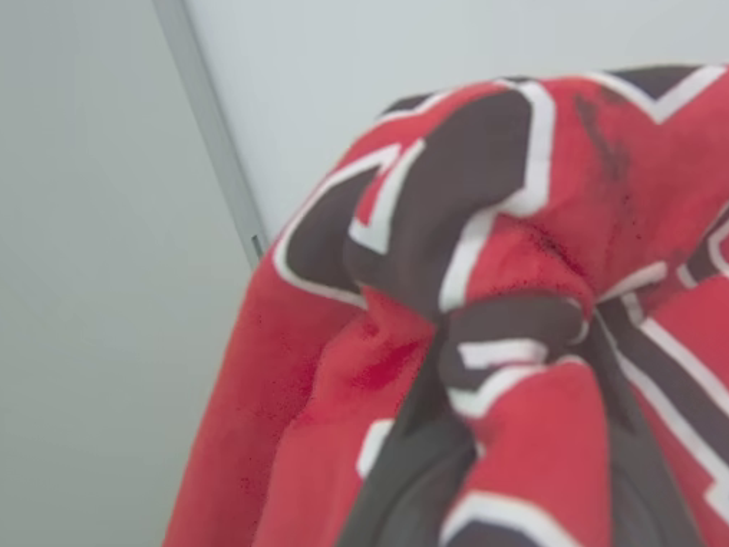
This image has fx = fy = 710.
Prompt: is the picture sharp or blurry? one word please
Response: blurry

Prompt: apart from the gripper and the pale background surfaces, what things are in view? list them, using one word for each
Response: cloth

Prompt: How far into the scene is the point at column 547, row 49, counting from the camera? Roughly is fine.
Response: 20 inches

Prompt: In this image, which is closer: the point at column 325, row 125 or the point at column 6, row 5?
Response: the point at column 6, row 5

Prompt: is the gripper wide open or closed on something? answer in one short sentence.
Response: it's closed on some patterned cloth.

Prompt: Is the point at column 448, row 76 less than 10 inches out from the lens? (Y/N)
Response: N

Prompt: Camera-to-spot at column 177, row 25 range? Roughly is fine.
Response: 24 inches

